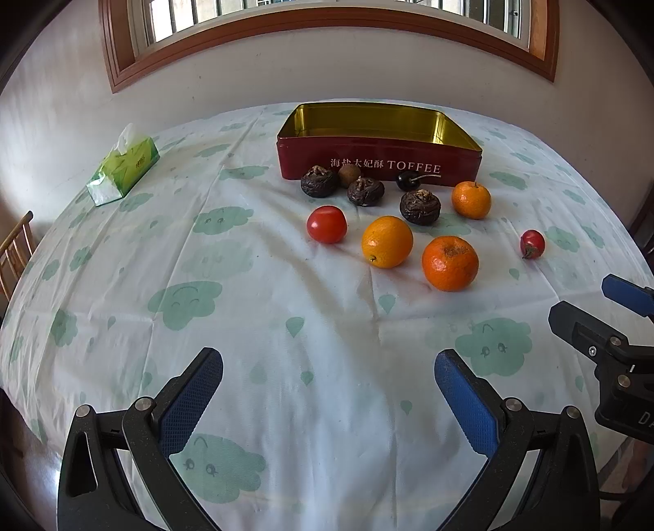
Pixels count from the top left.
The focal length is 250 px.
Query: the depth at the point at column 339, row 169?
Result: about 24.8 cm
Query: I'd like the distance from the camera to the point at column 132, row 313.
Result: about 16.7 cm
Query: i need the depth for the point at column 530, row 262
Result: about 18.5 cm
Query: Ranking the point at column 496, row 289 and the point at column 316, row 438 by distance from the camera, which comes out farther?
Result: the point at column 496, row 289
